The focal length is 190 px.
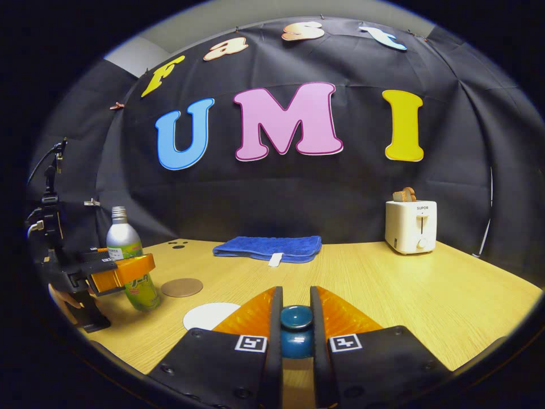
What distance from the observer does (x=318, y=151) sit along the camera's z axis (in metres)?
0.60

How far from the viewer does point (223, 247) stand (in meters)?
0.62

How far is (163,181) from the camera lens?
0.78 m

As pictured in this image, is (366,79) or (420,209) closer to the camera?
(420,209)

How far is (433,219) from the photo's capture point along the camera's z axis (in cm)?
36.6

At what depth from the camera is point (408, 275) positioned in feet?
0.96

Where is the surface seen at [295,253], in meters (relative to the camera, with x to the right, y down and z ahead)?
(0.069, 0.172, 0.545)

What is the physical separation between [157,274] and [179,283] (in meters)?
0.11

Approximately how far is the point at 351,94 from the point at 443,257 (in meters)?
0.70

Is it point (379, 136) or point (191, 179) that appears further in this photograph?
point (191, 179)

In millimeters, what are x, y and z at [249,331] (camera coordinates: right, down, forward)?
(-15, 77, 76)

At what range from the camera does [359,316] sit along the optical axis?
8.0 centimetres

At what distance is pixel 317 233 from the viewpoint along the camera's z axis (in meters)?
0.69

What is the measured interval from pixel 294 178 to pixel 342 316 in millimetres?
603

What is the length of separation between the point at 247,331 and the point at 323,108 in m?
0.70

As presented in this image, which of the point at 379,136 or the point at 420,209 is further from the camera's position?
the point at 379,136

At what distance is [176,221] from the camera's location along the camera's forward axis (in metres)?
0.83
